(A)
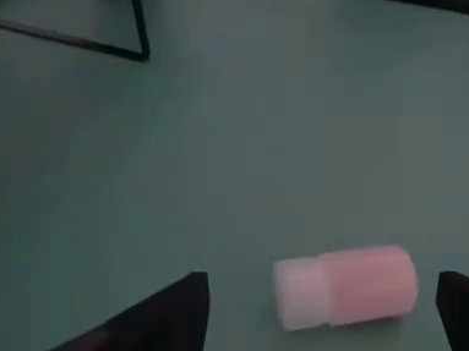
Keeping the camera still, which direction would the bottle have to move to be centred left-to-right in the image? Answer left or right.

left

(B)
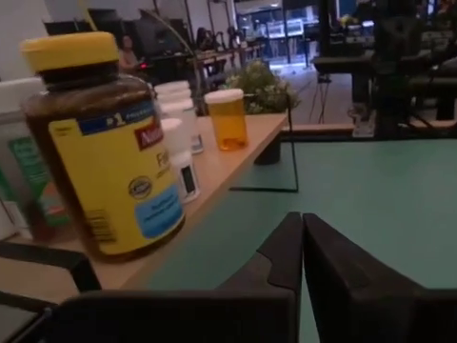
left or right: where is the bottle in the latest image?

left

